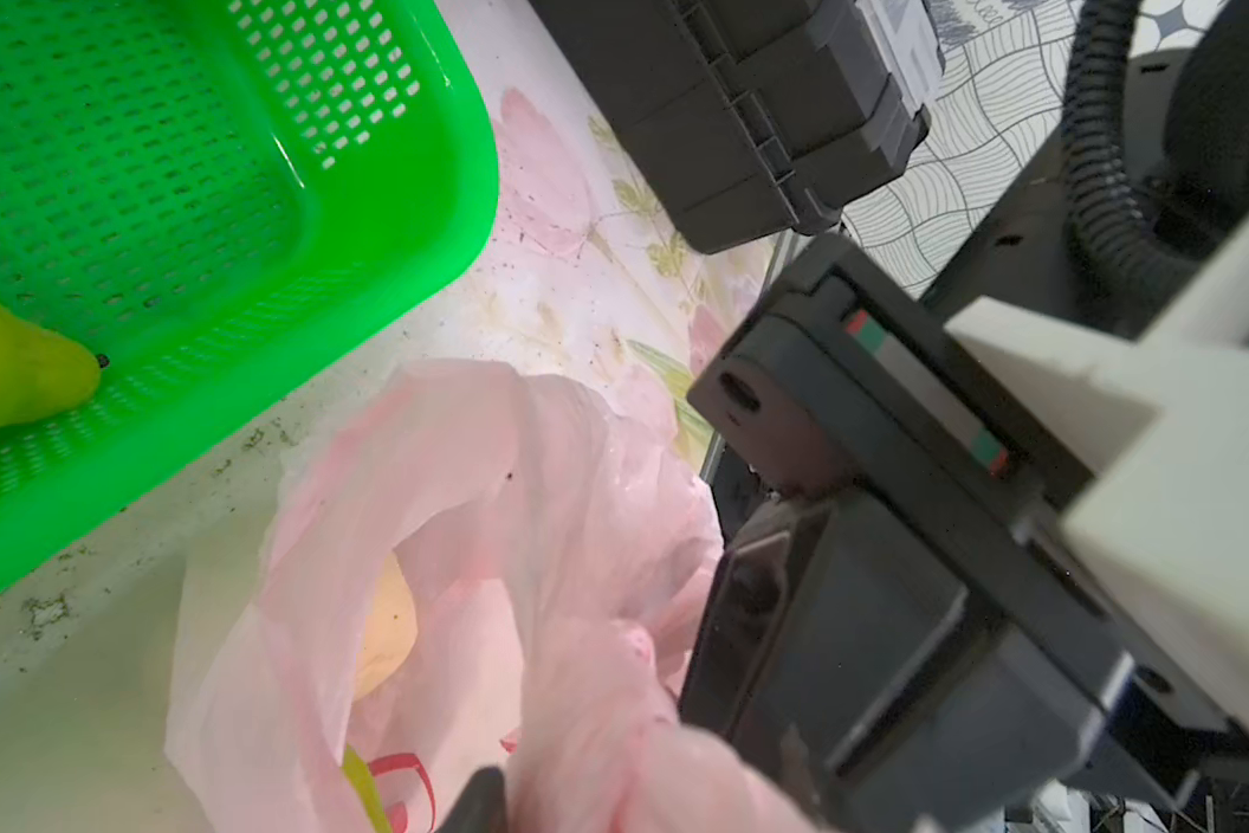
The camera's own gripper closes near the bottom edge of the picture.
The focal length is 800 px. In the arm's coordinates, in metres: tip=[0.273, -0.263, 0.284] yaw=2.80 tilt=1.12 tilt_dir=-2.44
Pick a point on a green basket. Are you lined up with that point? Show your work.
Green basket: at (419, 207)
Spot straight below the gripper: (653, 809)
Error right in the image ≈ 0.060 m, after correcting for the viewing angle (in raw pixels, the point is left of the landing spot)
Error up in the image ≈ 0.203 m
Image right, in the arm's axes = (cos(yaw), sin(yaw)) = (cos(2.80), sin(2.80)) = (-0.942, 0.335)
Image up, in the arm's axes = (-sin(yaw), cos(yaw)) = (-0.335, -0.942)
Move = error right · image right + error up · image up = 0.060 · (-0.942, 0.335) + 0.203 · (-0.335, -0.942) = (-0.125, -0.171) m
New position = tip + move = (0.273, -0.263) + (-0.125, -0.171) = (0.148, -0.434) m
Length of the move = √((-0.125)² + (-0.171)²) = 0.212 m
Lined up (within 0.02 m)? 0.212 ≥ 0.02, so no
